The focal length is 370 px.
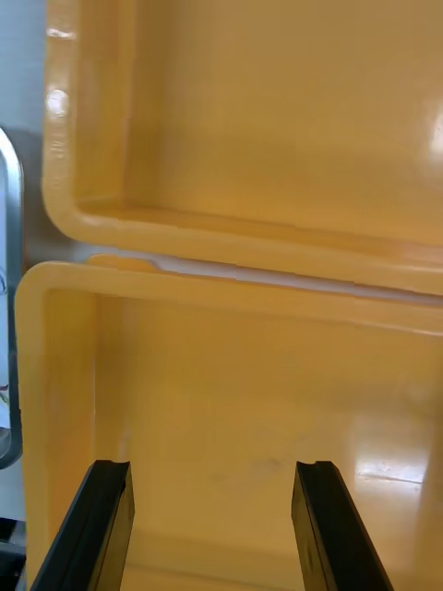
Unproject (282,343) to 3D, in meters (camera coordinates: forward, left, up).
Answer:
(0.261, -0.049, -0.035)

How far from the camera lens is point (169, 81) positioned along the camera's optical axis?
0.222m

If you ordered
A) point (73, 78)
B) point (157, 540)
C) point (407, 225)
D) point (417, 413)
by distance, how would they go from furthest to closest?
point (157, 540) → point (417, 413) → point (407, 225) → point (73, 78)

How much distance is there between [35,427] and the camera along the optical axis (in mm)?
219

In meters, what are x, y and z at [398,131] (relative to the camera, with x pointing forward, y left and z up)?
(0.219, -0.112, 0.099)

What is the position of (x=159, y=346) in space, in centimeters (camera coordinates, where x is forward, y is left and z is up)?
(26.9, 4.0, -3.8)

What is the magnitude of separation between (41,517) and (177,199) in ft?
0.748

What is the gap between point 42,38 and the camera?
22.5 cm

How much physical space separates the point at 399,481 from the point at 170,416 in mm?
186

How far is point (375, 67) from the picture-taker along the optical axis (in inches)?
8.32

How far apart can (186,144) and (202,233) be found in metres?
0.085

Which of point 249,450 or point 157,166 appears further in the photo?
point 249,450

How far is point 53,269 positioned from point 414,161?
0.729ft

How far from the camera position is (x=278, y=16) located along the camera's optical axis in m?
0.209

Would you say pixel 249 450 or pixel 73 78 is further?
pixel 249 450

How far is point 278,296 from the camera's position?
0.186 m

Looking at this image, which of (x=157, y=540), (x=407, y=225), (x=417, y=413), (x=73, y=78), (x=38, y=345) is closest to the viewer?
(x=73, y=78)

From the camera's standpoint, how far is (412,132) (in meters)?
0.218

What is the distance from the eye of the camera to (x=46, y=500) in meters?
0.233

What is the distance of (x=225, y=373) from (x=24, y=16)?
0.874 feet

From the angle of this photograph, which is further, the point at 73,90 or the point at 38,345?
the point at 38,345

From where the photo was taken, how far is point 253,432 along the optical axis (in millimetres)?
280

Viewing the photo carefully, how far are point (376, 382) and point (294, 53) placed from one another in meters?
0.223
